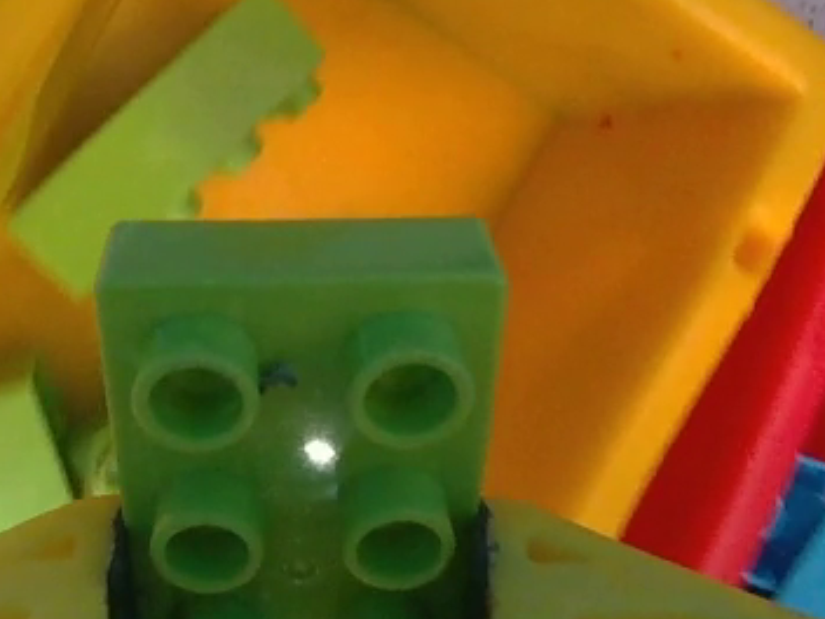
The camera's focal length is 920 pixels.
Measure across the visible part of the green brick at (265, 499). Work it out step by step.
Physical size: about 3.1 cm
Endpoints: (120, 499), (481, 499)
Size in the image = 481 - 120 = 361 px
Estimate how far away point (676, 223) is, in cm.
15.3
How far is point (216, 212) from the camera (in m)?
0.197
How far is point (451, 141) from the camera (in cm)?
20.8
